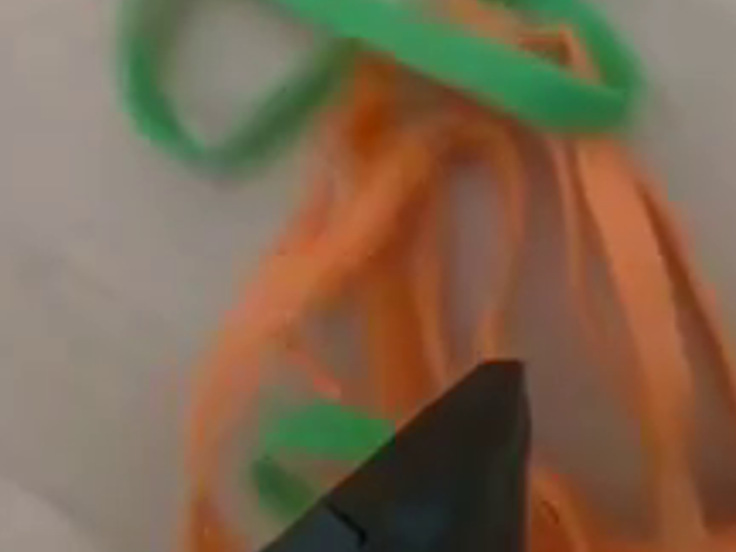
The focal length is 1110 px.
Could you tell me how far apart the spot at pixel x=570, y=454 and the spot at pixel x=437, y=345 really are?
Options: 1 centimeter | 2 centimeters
2 centimeters
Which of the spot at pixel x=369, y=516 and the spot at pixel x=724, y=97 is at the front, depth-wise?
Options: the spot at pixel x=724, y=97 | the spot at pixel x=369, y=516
the spot at pixel x=369, y=516
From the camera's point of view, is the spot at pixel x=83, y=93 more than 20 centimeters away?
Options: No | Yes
No
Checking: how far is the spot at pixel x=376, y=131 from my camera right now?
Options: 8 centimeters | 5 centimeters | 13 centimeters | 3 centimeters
13 centimeters
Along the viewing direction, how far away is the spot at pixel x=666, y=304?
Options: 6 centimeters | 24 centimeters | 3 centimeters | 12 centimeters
12 centimeters
